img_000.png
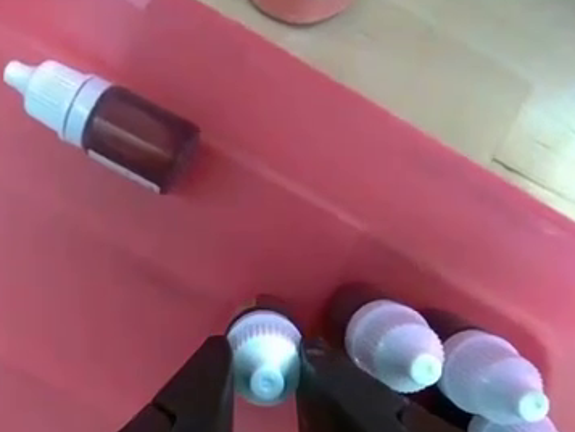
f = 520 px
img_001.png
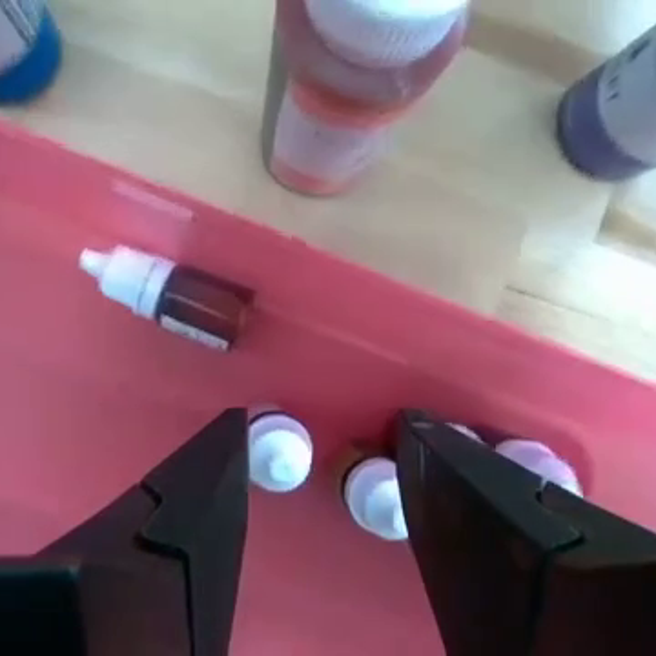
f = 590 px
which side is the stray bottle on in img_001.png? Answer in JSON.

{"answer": "left"}

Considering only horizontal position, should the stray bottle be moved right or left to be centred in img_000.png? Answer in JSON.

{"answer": "right"}

